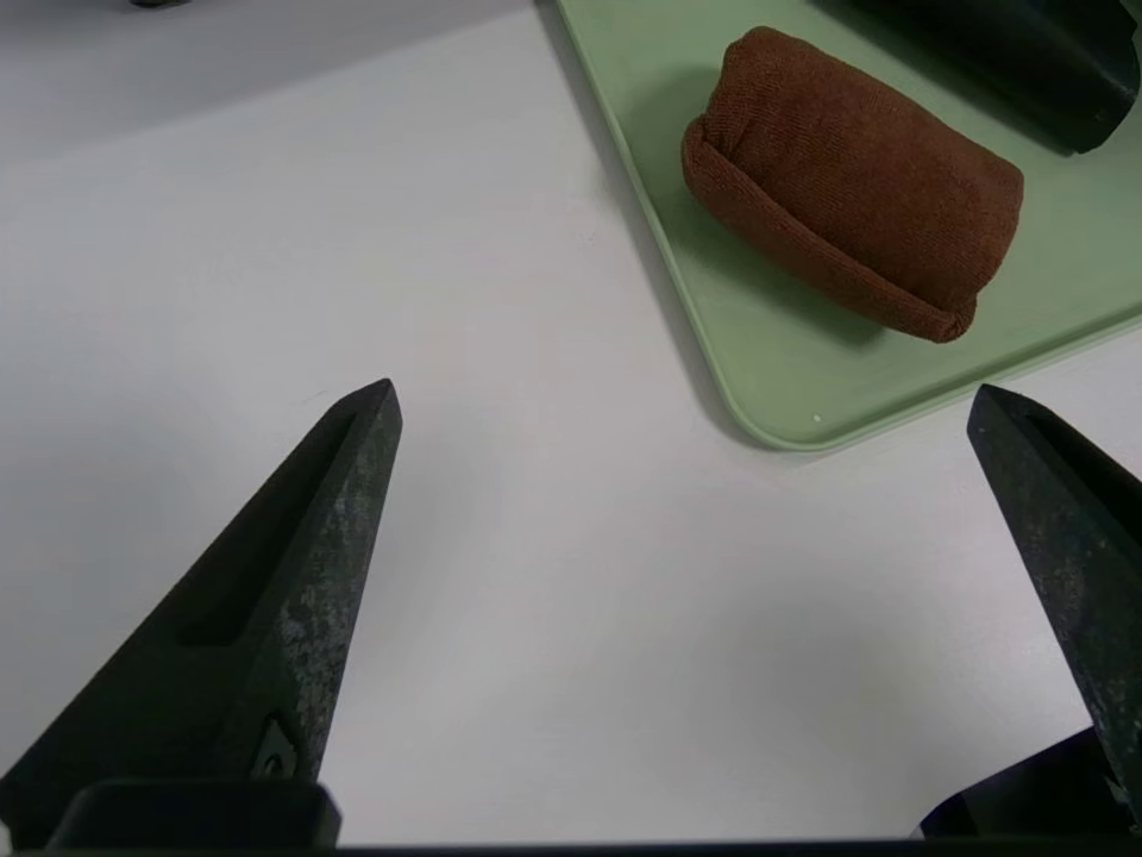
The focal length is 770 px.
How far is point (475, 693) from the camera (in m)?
0.284
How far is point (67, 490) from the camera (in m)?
0.284
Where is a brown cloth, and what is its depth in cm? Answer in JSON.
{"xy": [834, 174], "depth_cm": 26.0}
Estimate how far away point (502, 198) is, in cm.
31.4
